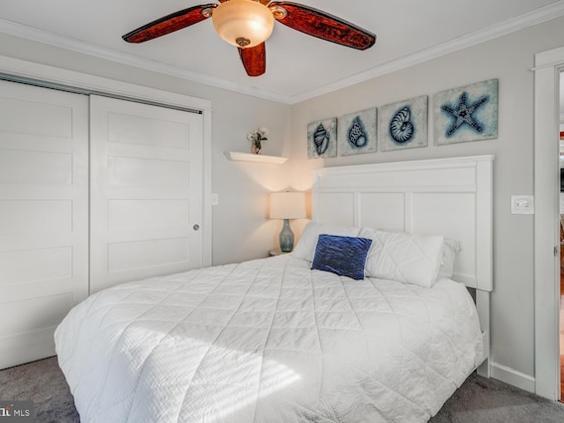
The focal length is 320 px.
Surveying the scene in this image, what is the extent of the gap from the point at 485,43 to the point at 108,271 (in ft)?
10.9

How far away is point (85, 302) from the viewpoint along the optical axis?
6.03 ft

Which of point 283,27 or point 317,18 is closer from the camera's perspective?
point 317,18

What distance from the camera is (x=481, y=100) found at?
7.45 ft

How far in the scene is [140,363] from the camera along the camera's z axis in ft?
3.82

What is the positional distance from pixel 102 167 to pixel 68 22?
102 cm

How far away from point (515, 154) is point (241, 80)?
7.94ft

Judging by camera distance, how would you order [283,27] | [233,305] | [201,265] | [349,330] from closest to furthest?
[349,330] → [233,305] → [283,27] → [201,265]

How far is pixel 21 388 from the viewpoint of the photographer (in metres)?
2.07

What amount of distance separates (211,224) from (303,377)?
230 centimetres

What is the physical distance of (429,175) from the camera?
2.51 meters

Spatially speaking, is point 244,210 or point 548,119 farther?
point 244,210

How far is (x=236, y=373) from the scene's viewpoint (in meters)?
1.06

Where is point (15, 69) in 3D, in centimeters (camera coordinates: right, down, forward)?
(-184, -98, 225)

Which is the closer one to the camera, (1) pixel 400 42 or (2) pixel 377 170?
(1) pixel 400 42

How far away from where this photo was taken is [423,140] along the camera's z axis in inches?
103

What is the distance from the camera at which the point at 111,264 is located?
8.81 ft

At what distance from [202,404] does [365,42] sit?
180cm

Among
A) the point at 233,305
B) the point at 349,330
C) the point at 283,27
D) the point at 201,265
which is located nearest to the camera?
the point at 349,330

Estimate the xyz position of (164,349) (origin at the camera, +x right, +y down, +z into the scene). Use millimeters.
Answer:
(-439, 513, 1211)

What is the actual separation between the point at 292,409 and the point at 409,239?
1.59 metres

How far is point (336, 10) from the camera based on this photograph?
6.59 feet

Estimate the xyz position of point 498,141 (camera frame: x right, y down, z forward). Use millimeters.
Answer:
(1477, -481, 2216)
